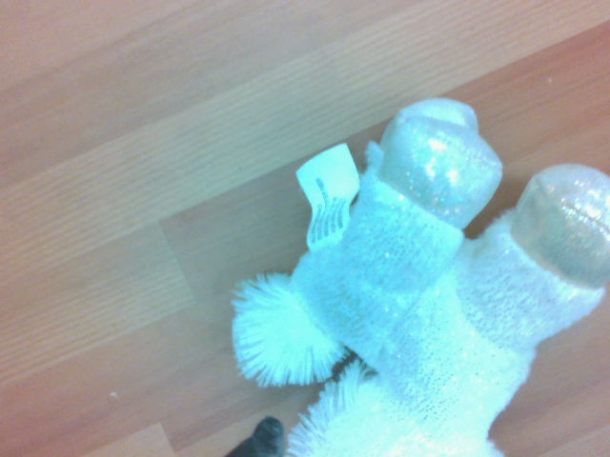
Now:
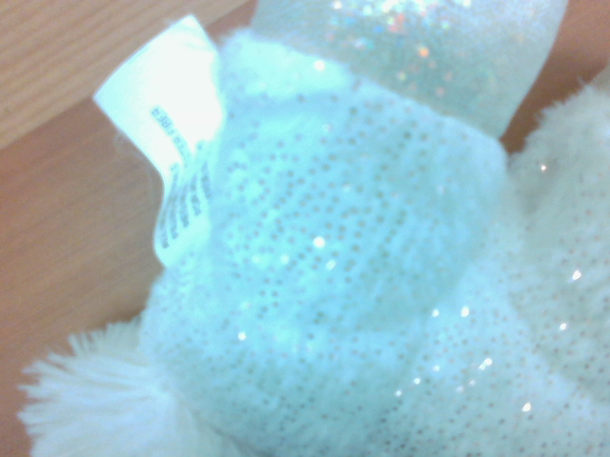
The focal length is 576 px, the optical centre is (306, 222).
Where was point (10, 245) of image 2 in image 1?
[233, 238]
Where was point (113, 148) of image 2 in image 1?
[291, 194]
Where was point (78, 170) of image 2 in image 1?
[272, 204]
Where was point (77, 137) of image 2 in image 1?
[274, 187]
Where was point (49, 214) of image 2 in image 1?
[254, 225]
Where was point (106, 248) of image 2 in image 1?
[280, 246]
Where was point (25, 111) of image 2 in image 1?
[249, 170]
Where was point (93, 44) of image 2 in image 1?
[288, 139]
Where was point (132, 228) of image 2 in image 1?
[295, 238]
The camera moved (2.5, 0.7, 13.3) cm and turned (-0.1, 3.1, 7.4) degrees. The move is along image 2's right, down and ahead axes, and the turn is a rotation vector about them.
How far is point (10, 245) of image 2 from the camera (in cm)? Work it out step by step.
Same point in image 1: (233, 238)
Lens distortion: small
Corrected for the turn = (233, 238) rotated by (0.1, -3.1, -7.4) degrees = (204, 248)
Parallax in x = 204 - 10 = 194 px
Pixels from centre = 204 - 306 = -102 px
Depth = (focal length * move right - pixels from centre * move ahead) / parallax = (576 * 2.5 - (-102) * 13.3) / 194 = (1440 - (-1356.6)) / 194 = 2796.6 / 194 = 14.4 cm
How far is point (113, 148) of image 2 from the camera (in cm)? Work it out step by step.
Same point in image 1: (291, 194)
Lens distortion: small
Corrected for the turn = (291, 194) rotated by (0.1, -3.1, -7.4) degrees = (256, 197)
Parallax in x = 256 - 113 = 143 px
Pixels from centre = 256 - 306 = -50 px
Depth = (focal length * move right - pixels from centre * move ahead) / parallax = (576 * 2.5 - (-50) * 13.3) / 143 = (1440 - (-665)) / 143 = 2105 / 143 = 14.7 cm
